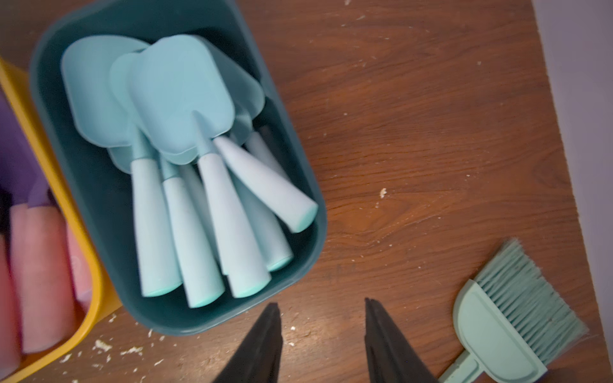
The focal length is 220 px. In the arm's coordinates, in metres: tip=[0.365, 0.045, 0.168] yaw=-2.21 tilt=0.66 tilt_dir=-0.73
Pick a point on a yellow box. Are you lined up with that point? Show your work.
Yellow box: pixel (99, 313)
Where the gripper would land if lowered vertically: (304, 280)
Error right in the picture ≈ -0.159 m
Error up in the picture ≈ -0.024 m
Picture right, in the arm's axes = (cos(yaw), sin(yaw)) = (cos(-2.21), sin(-2.21)) = (-0.597, -0.803)
Picture up, in the arm's axes = (-sin(yaw), cos(yaw)) = (0.803, -0.597)
Move = error right × picture right + error up × picture up = -0.159 × (-0.597, -0.803) + (-0.024) × (0.803, -0.597) = (0.076, 0.142) m
Goal = tip + move = (0.365, 0.045) + (0.076, 0.142) = (0.441, 0.187) m
Distance to move = √(0.076² + 0.142²) = 0.161 m
Lined up (within 0.02 m)? 0.161 ≥ 0.02, so no
